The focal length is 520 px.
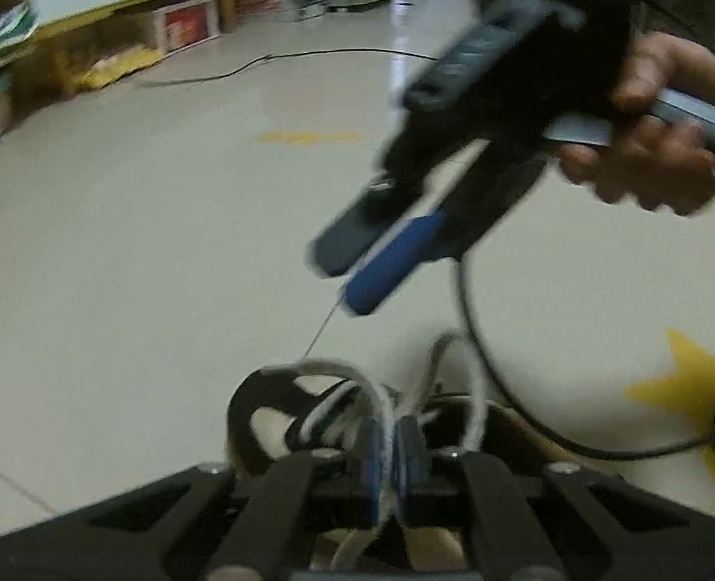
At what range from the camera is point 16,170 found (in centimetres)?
76.5

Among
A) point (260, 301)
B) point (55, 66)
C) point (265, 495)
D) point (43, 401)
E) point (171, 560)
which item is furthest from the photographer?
point (55, 66)

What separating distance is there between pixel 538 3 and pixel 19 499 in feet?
1.368

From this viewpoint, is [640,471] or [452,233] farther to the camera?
[640,471]

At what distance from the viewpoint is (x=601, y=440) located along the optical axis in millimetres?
322

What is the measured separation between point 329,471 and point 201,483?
2.9cm

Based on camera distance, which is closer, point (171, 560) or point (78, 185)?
point (171, 560)

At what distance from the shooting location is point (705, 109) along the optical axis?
0.621 feet

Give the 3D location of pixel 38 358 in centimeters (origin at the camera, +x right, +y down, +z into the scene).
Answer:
(-28.6, 5.9, 40.0)

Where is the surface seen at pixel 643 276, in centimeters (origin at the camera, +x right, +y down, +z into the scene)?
(28.7, -1.5, 47.1)

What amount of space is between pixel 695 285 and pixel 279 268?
42.4 centimetres

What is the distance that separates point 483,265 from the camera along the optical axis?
19.21 inches

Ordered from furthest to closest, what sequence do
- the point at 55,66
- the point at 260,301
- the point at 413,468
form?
the point at 55,66 → the point at 260,301 → the point at 413,468

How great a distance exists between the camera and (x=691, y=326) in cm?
41.0

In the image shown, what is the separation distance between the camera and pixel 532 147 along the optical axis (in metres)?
0.213

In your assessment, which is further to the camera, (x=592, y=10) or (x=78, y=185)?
(x=78, y=185)

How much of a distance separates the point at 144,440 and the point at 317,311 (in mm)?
180

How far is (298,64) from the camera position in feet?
3.863

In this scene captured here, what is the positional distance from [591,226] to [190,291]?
0.434 m

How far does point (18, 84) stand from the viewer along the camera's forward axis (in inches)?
42.66

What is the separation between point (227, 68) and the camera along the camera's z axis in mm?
1171

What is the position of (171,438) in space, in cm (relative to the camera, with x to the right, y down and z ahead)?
(-13.0, 10.2, 33.7)

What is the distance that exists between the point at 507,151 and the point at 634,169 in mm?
60
